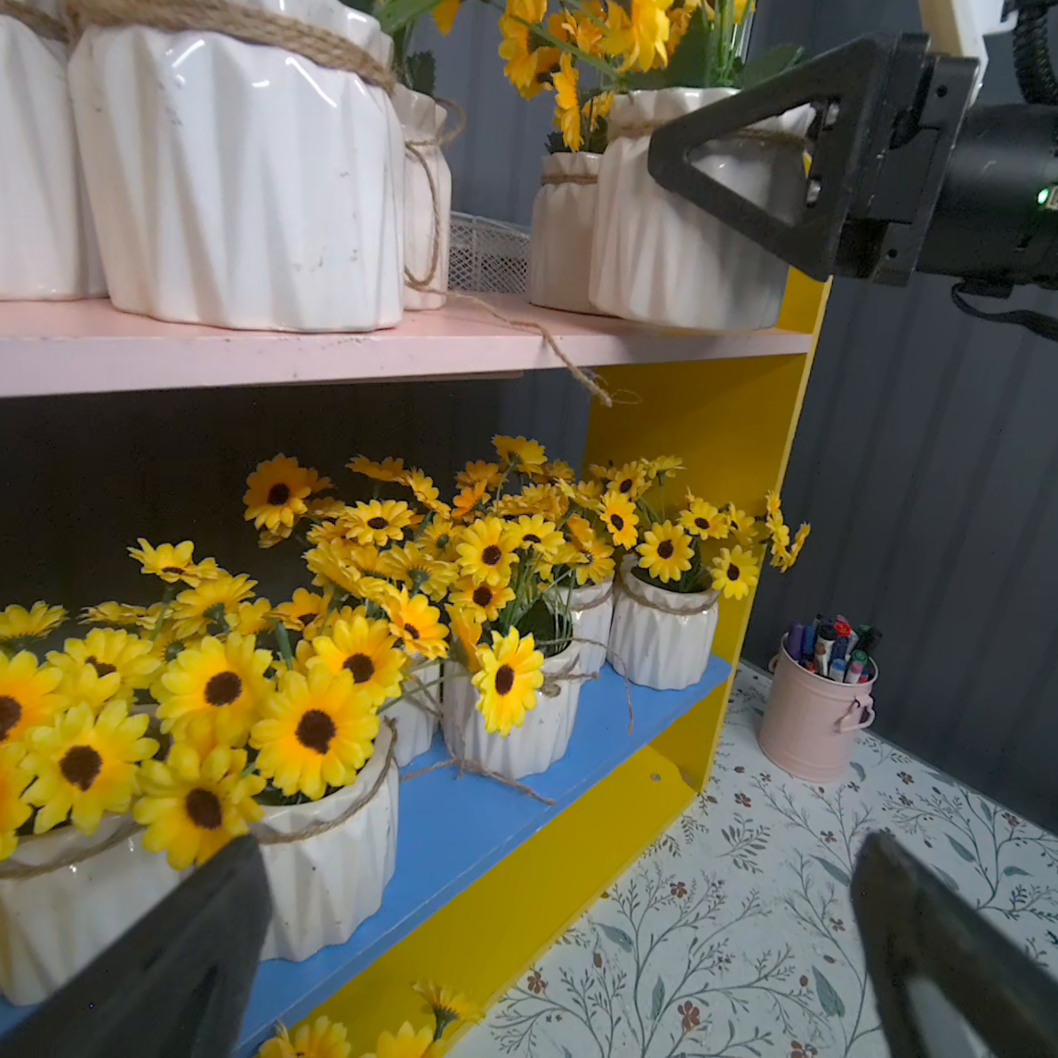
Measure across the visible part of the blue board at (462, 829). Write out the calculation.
Real span ≈ 6.9 cm
Opposite edges: (421, 777), (492, 866)
Span in pixels = √((492 - 421)² + (866 - 777)²) = 114 px
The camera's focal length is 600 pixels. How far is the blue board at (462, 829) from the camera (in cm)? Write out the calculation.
Depth = focal length · real span / span in pixels = 600 · 6.9 / 114 = 36.3 cm
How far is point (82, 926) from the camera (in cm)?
23.9
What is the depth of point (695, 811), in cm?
56.7
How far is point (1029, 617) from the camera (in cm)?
62.9
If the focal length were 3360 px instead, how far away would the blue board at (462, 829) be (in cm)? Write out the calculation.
Depth = focal length · real span / span in pixels = 3360 · 6.9 / 114 = 203.4 cm
